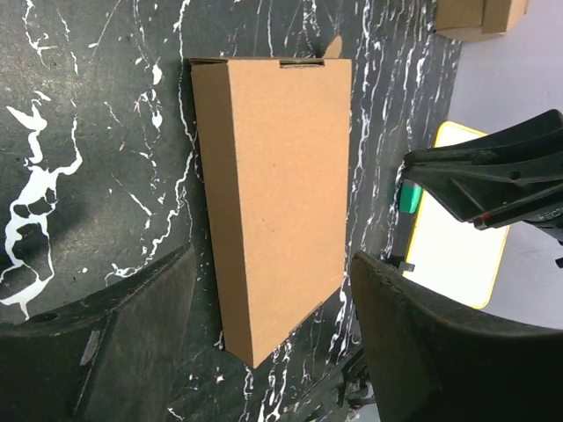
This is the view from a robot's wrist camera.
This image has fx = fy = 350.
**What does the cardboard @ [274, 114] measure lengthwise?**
The overall length of the cardboard @ [274, 114] works out to 0.196 m.

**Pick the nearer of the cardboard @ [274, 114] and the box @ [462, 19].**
Out of the cardboard @ [274, 114] and the box @ [462, 19], closest to the camera is the cardboard.

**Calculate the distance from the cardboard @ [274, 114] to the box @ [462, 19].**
The cardboard @ [274, 114] and the box @ [462, 19] sit about 0.441 m from each other.

